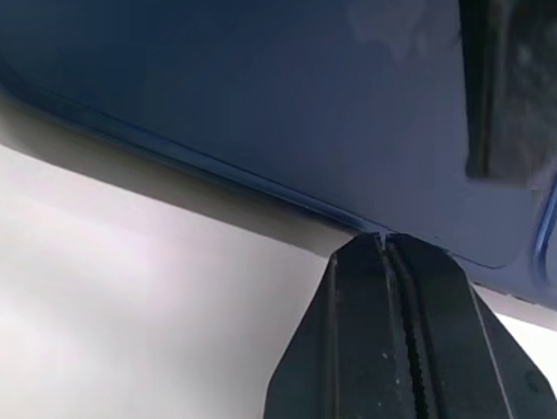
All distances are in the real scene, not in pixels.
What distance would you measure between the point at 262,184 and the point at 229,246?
0.57 inches

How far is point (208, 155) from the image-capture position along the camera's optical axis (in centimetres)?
8.9

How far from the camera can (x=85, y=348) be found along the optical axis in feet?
0.29

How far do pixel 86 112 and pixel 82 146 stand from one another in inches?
0.46

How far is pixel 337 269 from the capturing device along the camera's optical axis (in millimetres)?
76

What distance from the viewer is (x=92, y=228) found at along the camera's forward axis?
0.09 meters

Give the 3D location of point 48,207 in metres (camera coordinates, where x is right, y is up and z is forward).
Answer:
(-0.033, 0.000, 0.089)

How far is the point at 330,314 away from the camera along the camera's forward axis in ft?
0.22

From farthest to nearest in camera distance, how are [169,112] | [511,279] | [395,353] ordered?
[511,279], [169,112], [395,353]

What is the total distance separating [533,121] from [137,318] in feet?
0.21

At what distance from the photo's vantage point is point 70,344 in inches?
3.46

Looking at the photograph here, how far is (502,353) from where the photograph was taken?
6.5 centimetres

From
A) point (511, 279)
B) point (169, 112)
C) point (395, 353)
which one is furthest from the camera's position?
point (511, 279)

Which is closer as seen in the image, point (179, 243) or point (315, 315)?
point (315, 315)

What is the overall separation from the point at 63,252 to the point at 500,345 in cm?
6.2

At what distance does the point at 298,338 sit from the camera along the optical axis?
0.07m

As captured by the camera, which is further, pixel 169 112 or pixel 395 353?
pixel 169 112

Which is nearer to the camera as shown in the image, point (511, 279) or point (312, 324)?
point (312, 324)

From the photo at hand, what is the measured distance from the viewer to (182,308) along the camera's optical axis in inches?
3.78

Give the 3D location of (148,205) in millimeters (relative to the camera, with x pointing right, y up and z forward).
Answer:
(-20, 1, 96)

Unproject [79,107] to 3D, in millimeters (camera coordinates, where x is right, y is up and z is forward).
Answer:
(-26, 14, 82)

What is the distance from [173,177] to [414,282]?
0.151 feet
